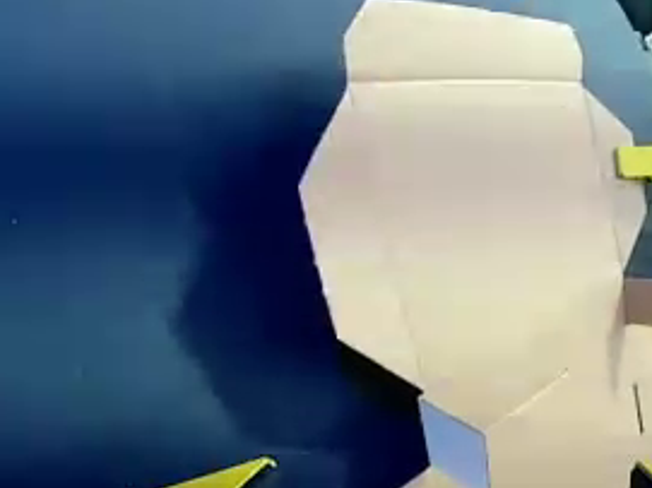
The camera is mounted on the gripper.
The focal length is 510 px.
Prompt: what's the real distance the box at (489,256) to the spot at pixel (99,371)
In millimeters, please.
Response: 191 mm

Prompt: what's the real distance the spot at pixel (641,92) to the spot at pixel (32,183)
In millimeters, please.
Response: 690 mm

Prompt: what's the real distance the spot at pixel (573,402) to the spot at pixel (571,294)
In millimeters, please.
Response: 72 mm

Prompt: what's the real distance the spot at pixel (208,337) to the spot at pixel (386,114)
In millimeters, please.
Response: 124 mm

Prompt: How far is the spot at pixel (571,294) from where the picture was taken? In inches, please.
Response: 11.0 in

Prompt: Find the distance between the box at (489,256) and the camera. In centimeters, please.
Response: 24.9 cm

